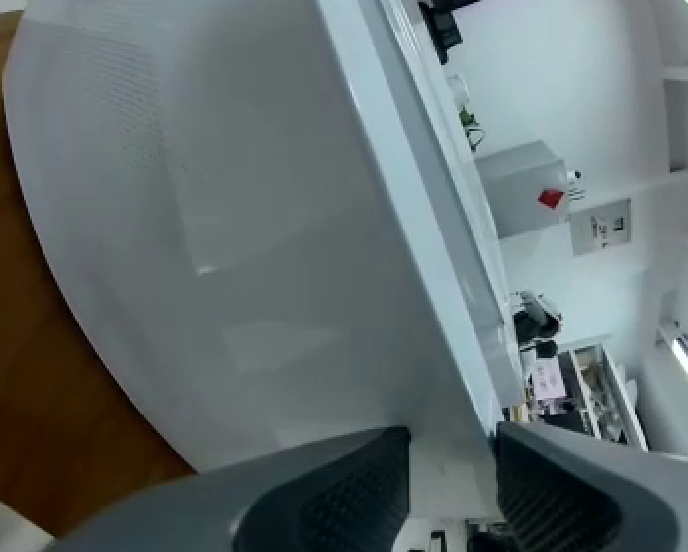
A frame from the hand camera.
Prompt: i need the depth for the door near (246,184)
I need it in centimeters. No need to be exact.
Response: Approximately 8 centimeters

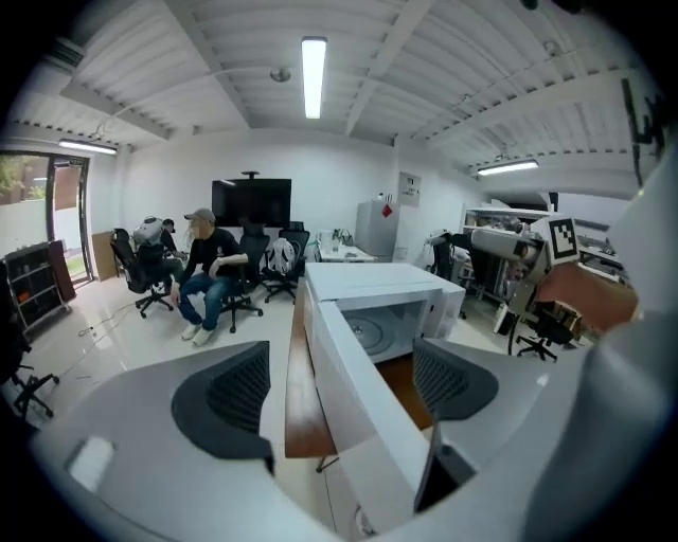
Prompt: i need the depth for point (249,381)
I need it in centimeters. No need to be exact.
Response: Approximately 6 centimeters

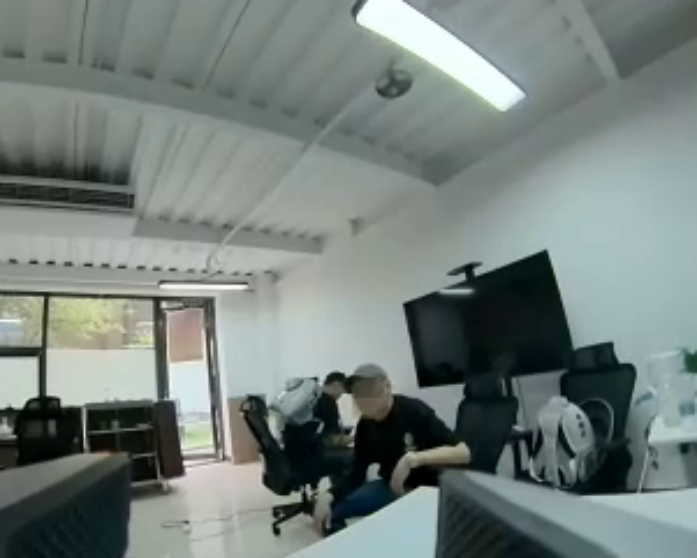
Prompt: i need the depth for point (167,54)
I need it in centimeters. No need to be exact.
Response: Approximately 188 centimeters

